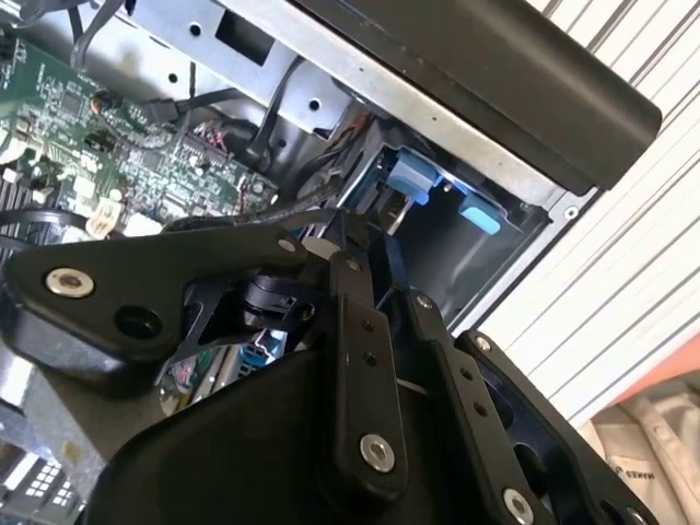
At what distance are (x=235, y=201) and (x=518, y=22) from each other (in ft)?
0.747

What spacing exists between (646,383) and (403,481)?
0.598 metres

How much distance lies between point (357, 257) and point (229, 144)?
199 mm

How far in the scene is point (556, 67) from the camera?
0.437ft

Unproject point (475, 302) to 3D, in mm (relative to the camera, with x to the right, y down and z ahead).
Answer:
(53, 17, 182)

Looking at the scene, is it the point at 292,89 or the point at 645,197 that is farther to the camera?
the point at 645,197

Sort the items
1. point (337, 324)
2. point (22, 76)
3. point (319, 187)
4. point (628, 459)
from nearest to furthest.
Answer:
point (337, 324)
point (319, 187)
point (22, 76)
point (628, 459)

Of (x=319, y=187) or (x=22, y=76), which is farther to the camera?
(x=22, y=76)

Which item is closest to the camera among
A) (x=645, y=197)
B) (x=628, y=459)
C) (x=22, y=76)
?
(x=22, y=76)

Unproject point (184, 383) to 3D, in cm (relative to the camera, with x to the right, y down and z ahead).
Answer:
(-11.4, 8.5, 29.9)

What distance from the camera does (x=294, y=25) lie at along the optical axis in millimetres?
128

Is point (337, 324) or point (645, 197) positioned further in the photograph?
point (645, 197)

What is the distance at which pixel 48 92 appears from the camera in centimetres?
27.9

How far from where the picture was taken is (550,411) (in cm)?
10.0

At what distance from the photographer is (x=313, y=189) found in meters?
0.199

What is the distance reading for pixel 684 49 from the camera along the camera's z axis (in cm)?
27.9

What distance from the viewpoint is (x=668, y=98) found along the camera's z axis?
0.293 metres

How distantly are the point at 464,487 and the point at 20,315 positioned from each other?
0.071 meters

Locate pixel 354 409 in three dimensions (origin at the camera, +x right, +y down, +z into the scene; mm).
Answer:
(1, 24, 69)

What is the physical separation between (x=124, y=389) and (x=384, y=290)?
3.21 inches

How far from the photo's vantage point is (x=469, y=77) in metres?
0.133

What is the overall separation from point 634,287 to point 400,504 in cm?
38.4

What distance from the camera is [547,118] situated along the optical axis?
0.138 m
